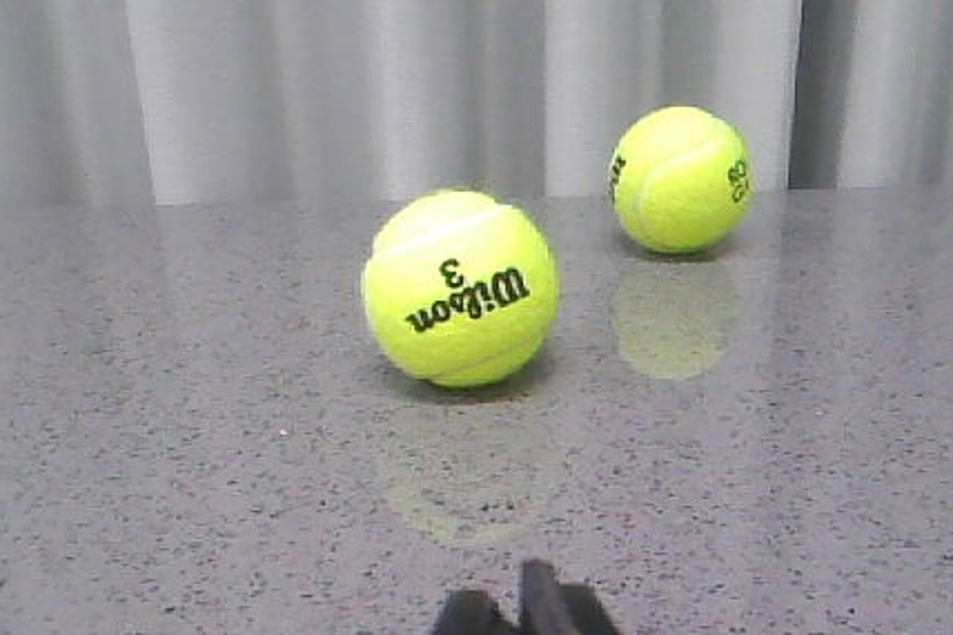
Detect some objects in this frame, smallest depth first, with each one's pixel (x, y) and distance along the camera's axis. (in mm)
1. yellow tennis ball: [459, 288]; 361 mm
2. yellow tennis ball: [680, 179]; 501 mm

